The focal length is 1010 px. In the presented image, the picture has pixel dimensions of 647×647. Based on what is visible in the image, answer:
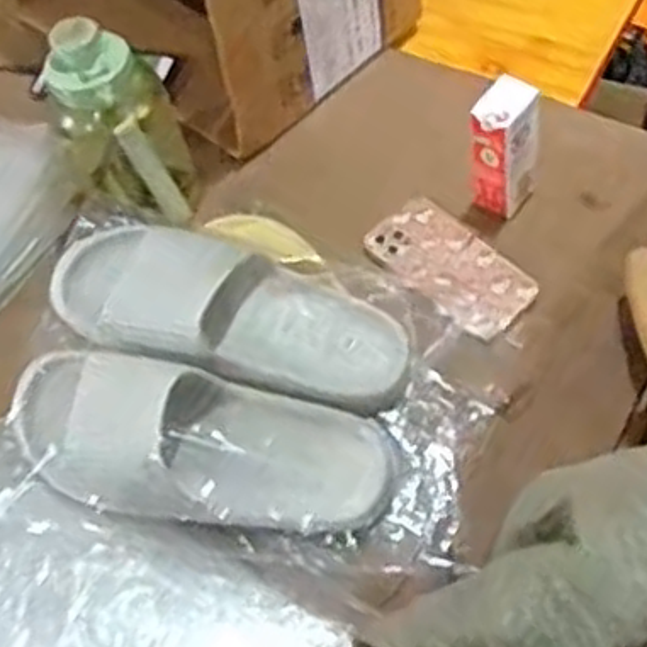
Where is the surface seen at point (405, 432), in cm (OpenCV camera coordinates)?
(6.3, 8.3, 78.7)

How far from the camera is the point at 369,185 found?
40.67 inches

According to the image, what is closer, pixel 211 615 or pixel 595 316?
pixel 211 615

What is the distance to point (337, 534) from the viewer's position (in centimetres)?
74.8

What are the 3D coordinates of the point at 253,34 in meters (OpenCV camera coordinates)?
(-0.064, -0.265, 0.913)

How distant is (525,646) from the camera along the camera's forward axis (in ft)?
1.83

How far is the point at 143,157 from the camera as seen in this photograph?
865 millimetres

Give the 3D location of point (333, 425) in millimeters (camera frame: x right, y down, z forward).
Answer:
(8, 76, 776)

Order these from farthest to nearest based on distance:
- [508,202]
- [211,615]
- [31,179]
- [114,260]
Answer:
[31,179] > [508,202] > [114,260] > [211,615]

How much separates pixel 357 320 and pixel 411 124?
0.984ft

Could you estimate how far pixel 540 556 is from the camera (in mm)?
580

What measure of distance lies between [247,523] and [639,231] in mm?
439

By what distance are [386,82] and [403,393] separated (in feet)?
1.23

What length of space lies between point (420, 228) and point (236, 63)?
229 mm

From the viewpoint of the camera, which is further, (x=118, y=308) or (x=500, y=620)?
(x=118, y=308)

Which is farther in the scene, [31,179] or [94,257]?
[31,179]

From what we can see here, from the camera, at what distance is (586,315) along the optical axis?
0.85 metres

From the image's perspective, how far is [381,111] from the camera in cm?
102.5

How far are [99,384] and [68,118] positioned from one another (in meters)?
0.25

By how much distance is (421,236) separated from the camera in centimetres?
92.0

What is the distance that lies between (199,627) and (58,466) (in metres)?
0.15

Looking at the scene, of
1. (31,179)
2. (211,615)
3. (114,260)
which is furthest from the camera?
(31,179)

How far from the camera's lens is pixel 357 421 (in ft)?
2.56
